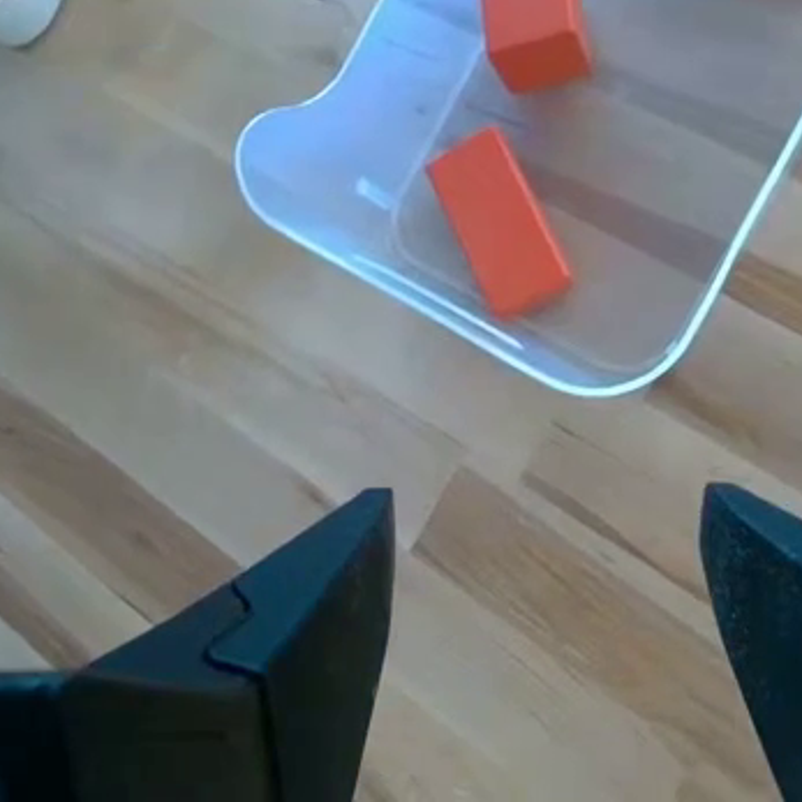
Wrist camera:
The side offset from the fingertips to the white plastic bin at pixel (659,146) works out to 5 centimeters to the right.
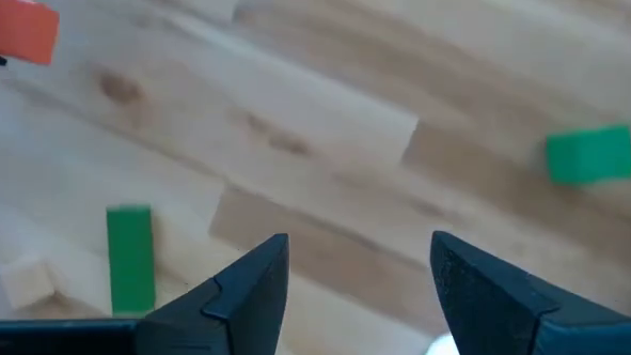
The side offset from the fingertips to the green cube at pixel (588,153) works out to 14 centimeters to the right.
